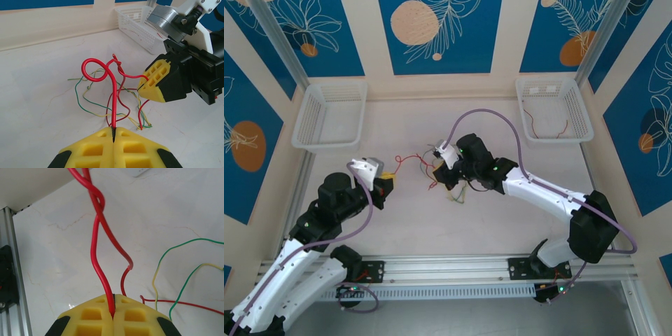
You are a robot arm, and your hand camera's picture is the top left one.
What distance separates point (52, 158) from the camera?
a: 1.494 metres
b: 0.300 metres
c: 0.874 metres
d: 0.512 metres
b
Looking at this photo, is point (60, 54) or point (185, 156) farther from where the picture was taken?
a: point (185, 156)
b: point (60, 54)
b
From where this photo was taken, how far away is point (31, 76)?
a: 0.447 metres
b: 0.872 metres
a
